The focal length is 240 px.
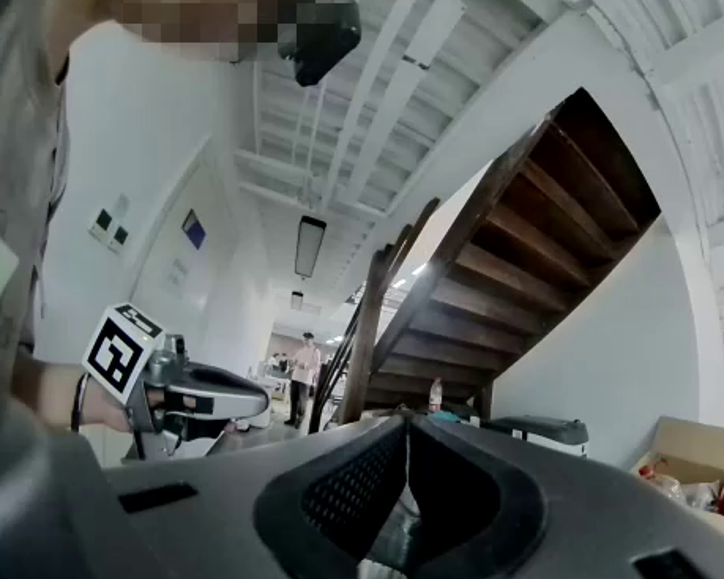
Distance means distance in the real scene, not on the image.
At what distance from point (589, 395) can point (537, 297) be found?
2.790 feet

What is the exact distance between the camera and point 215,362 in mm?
2207

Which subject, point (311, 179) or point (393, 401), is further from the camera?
point (393, 401)

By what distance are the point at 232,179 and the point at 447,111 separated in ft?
4.691

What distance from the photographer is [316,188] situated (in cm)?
158.4

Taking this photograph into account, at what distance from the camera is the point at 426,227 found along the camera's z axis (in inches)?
63.94

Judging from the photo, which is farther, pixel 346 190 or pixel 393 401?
pixel 393 401

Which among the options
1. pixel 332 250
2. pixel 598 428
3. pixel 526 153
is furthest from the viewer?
pixel 332 250

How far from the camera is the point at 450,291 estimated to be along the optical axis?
55.55 inches

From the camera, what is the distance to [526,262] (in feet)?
4.212

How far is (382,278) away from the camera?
2.094m

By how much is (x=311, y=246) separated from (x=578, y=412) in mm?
2620

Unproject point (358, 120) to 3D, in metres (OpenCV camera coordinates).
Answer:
(-0.052, -0.994, 1.274)

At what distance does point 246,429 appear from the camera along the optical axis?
3429 mm

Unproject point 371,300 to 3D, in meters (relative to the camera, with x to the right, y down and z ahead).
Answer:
(0.079, 0.094, 2.055)

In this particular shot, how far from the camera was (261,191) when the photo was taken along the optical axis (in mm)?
1716

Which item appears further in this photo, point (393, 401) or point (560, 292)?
point (393, 401)

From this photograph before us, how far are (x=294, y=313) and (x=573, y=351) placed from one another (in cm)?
490.1

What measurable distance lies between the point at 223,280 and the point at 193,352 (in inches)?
25.65

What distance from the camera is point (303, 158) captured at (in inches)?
64.10

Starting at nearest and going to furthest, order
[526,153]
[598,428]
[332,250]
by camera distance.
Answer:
[526,153], [598,428], [332,250]

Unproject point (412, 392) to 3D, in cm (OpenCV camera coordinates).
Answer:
(45.8, 98.1, 212.2)

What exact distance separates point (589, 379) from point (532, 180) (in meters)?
1.465
